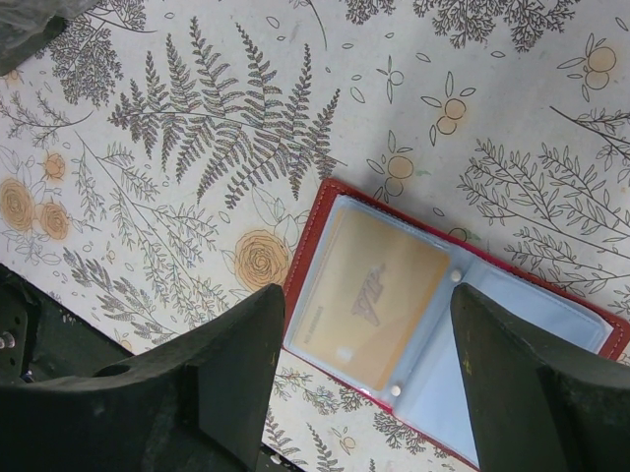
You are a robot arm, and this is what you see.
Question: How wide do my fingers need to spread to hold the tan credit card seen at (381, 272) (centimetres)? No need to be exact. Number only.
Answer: 6

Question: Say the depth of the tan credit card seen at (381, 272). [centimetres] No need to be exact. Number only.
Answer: 21

